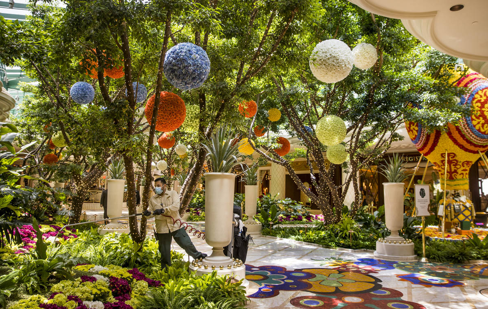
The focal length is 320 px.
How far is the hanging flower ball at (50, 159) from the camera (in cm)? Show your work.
Endpoints: (43, 158), (58, 158)
True size ≈ 37.8 cm
Apparent size = 58 − 43 = 15 px
Distance from the camera = focal length × true size ÷ apparent size = 320 × 37.8 ÷ 15 = 806.4 cm
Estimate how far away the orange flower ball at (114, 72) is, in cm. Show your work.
Endpoints: (104, 75), (123, 71)
True size ≈ 27.6 cm
Apparent size = √((123 − 104)² + (75 − 71)²) = 19 px
Distance from the camera = focal length × true size ÷ apparent size = 320 × 27.6 ÷ 19 = 464.8 cm
